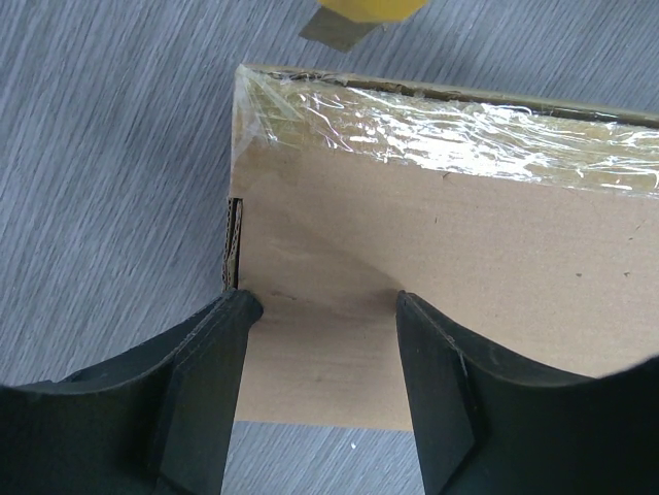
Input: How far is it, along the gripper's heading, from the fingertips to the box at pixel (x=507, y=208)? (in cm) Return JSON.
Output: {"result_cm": 2.2}
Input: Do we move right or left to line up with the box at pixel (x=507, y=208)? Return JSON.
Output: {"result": "right"}
